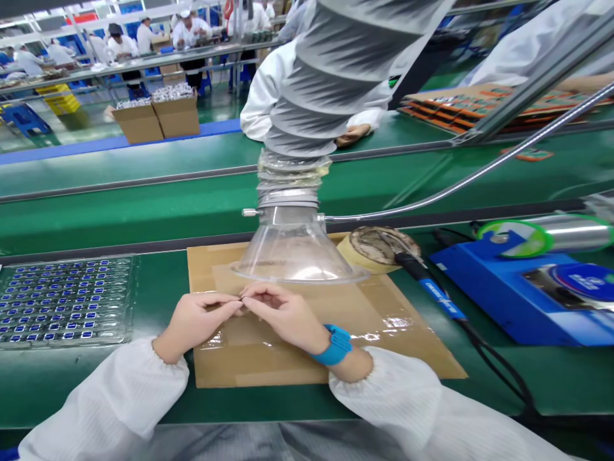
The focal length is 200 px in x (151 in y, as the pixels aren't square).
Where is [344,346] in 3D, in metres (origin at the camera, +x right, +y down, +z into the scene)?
(0.041, 0.192, 0.308)

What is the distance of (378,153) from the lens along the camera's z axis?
80.5 cm

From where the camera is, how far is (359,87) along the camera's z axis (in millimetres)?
211

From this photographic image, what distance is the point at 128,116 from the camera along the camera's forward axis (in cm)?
153.2

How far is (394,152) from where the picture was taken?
838 millimetres

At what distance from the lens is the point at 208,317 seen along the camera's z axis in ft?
0.859

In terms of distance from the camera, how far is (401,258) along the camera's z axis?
1.434 feet

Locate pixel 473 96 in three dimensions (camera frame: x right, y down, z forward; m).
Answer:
(0.489, -0.598, 1.069)

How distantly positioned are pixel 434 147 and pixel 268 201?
2.583 feet

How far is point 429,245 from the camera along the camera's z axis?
1.878 feet

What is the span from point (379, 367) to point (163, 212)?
55.5 cm

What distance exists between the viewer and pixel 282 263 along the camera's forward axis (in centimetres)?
29.3

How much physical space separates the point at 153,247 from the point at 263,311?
0.291 m

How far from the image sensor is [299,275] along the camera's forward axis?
11.45 inches

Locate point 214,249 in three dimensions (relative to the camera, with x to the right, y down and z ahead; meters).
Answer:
(-0.182, 0.056, 0.416)
